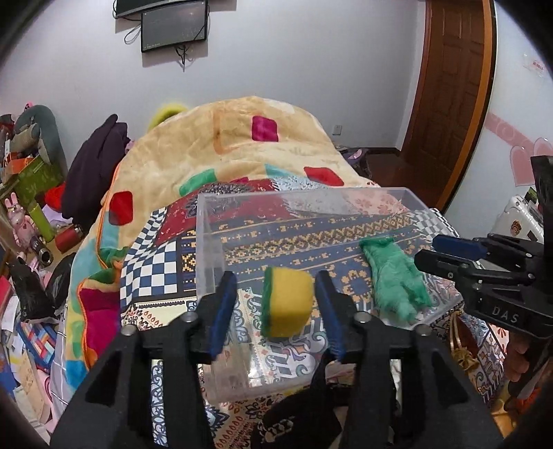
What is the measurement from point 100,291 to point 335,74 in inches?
69.98

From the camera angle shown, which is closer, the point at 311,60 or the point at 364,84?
the point at 311,60

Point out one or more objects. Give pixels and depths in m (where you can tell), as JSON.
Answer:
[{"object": "clear plastic bin", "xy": [207, 221]}, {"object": "green fuzzy glove", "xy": [394, 276], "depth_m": 0.191}, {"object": "wooden door", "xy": [449, 86]}]

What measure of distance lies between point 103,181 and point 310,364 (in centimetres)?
68.4

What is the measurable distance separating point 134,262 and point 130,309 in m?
0.068

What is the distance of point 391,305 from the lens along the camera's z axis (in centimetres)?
17.6

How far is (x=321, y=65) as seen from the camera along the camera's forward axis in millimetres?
1202

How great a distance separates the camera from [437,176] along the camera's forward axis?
5.048ft

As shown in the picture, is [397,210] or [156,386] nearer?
[156,386]

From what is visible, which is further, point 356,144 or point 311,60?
point 356,144

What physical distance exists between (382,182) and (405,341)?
1.722 m

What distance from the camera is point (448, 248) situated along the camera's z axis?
0.151m

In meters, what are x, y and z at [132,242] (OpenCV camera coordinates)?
(-0.316, 0.042, 0.387)

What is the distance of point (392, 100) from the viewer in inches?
61.72

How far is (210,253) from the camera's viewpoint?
16.3cm

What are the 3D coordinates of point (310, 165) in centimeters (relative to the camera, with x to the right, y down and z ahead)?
(9.1, -15.6, 55.7)

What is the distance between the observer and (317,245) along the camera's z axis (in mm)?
250

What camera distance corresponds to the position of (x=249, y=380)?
13.3 cm
